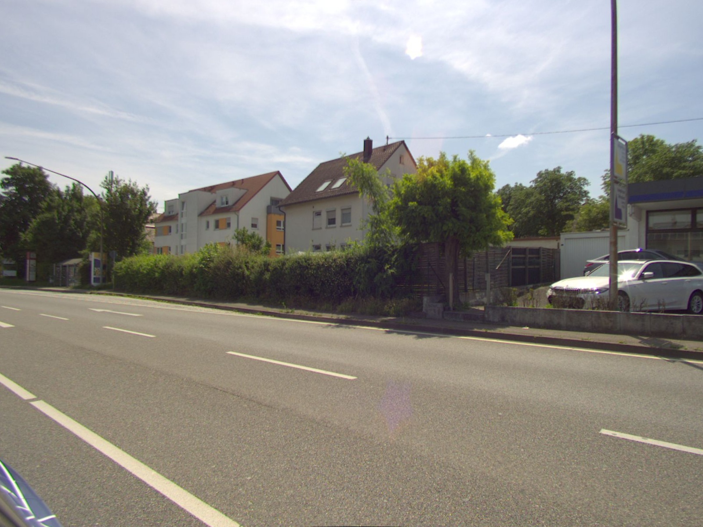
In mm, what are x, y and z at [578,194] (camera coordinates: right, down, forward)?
(22171, -6493, 42330)

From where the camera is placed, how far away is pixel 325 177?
40.3 meters

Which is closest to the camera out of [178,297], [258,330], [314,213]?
[258,330]

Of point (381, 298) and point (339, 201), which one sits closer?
point (381, 298)

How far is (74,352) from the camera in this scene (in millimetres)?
8255

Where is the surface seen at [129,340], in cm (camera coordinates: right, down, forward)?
(-482, 162, 964)

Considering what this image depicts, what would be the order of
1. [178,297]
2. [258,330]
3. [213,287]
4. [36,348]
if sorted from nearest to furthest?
1. [36,348]
2. [258,330]
3. [213,287]
4. [178,297]

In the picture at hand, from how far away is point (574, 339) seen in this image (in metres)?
7.86

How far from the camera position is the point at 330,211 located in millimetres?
36174

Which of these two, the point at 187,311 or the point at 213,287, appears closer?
the point at 187,311

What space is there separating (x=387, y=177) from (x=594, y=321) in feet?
23.8

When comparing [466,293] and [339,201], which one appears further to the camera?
[339,201]

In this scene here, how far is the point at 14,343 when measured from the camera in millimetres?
9488

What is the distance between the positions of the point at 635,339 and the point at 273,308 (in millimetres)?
11204

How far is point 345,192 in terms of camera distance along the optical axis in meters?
34.5

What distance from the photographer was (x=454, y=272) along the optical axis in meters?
12.1

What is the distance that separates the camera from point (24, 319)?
1510 cm

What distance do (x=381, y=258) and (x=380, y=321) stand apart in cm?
241

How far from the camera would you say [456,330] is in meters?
9.39

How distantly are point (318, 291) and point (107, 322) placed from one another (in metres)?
6.49

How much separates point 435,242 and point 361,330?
3600mm

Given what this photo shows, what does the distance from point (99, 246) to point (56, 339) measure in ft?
116

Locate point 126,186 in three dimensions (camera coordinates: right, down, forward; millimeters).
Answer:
(-19888, -6604, 39097)
